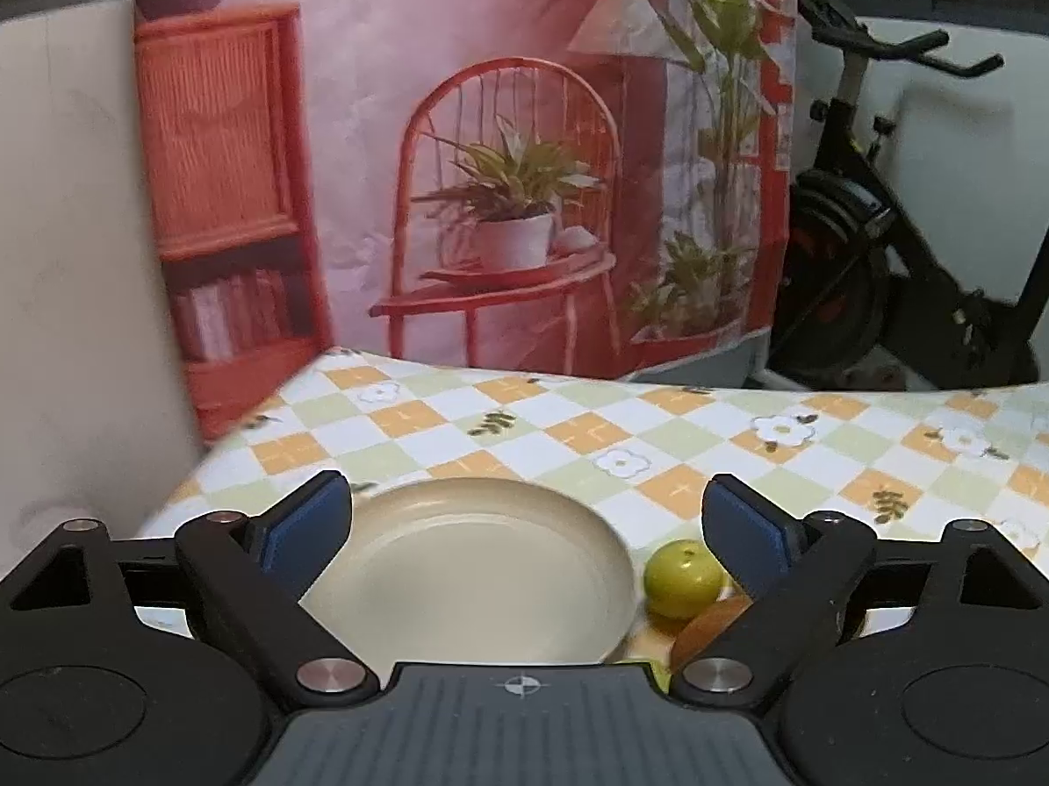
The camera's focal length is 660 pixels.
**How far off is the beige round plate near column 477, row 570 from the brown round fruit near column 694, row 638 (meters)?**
Approx. 0.156 metres.

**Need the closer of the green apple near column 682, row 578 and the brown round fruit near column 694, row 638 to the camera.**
The brown round fruit.

